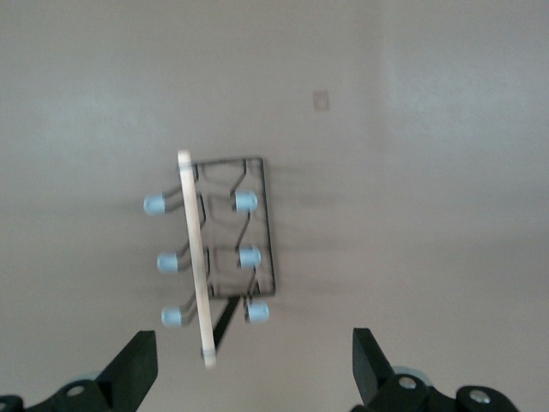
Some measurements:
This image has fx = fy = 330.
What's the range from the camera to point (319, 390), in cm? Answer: 59.0
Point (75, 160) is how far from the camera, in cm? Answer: 54.2
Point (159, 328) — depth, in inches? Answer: 23.2
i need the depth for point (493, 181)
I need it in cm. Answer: 50.1
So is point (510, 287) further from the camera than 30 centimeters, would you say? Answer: yes
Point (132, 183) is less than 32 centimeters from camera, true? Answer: no
